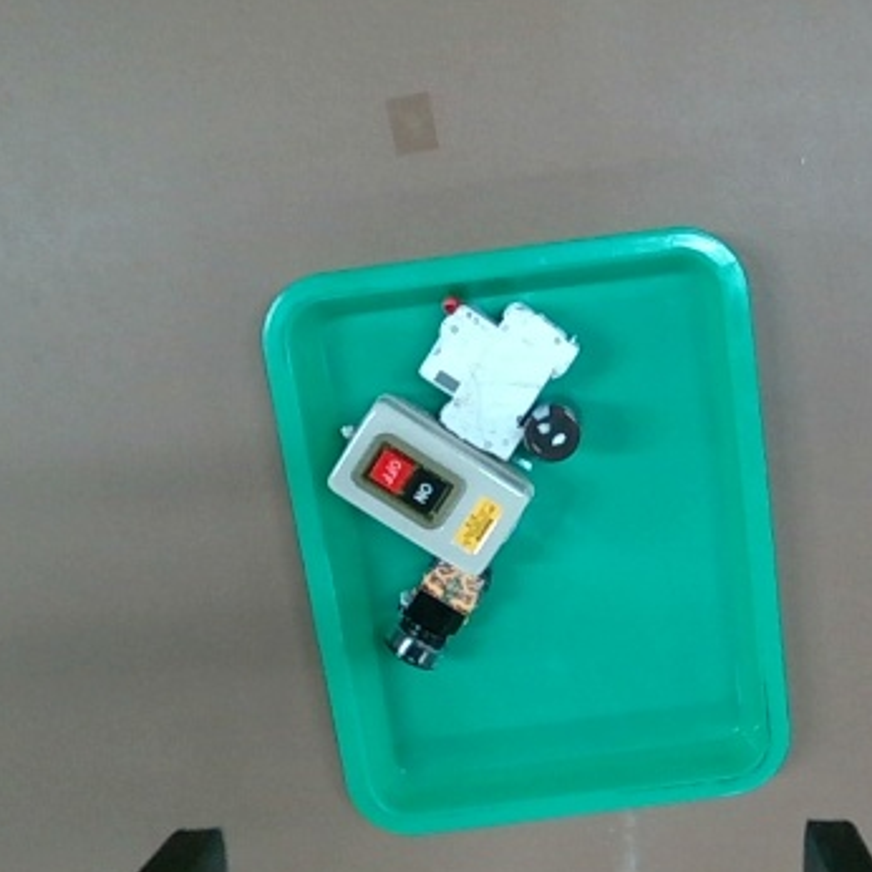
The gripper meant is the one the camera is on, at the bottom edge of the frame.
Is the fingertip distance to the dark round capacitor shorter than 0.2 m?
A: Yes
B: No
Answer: B
